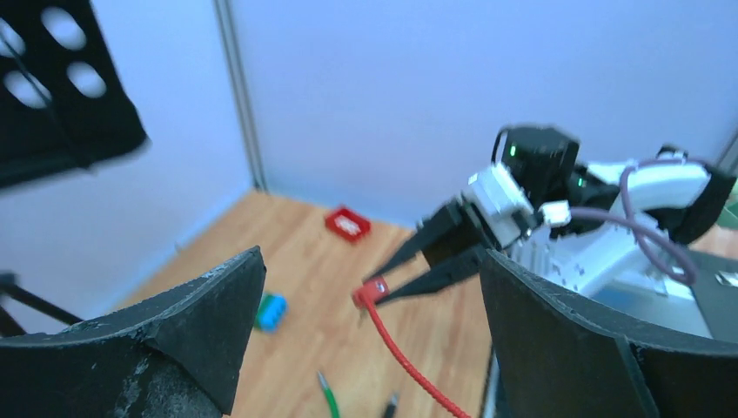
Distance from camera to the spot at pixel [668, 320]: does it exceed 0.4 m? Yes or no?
yes

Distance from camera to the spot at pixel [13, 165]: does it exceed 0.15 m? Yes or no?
yes

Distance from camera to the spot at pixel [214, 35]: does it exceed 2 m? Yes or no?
no

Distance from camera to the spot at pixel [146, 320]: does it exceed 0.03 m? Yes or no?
yes

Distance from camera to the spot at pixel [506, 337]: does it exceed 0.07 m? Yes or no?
yes

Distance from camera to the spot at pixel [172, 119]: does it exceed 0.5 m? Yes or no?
yes

